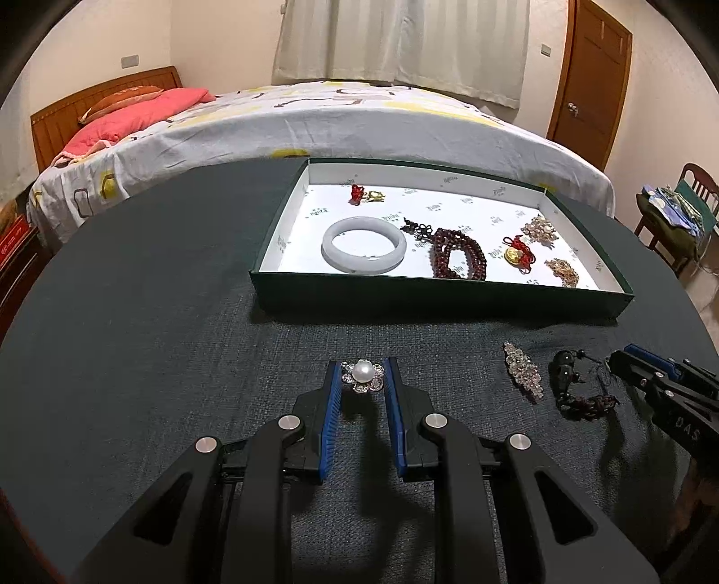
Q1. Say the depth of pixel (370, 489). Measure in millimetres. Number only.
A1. 109

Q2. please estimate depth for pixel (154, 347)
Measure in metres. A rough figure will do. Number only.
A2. 0.15

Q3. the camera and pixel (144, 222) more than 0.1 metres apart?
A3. yes

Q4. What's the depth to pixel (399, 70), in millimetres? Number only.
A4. 1301

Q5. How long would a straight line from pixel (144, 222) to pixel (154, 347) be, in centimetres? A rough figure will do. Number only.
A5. 24

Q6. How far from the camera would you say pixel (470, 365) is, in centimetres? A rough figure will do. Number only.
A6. 16

